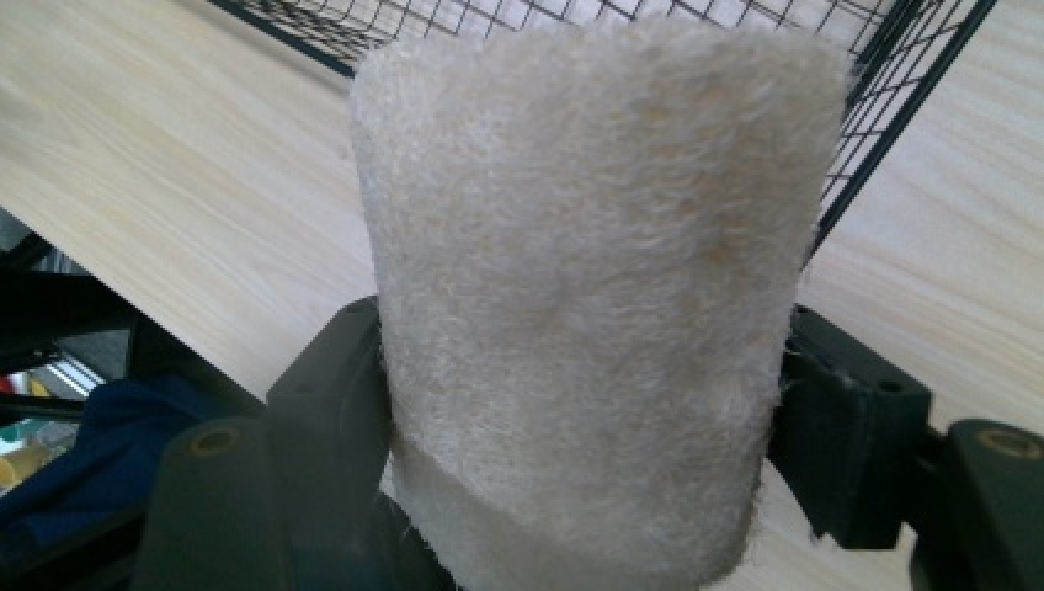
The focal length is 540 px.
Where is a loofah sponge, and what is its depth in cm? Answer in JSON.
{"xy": [592, 163], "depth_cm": 5.2}
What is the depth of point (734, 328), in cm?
6.3
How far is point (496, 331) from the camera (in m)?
0.063
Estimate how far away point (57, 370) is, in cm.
136.9
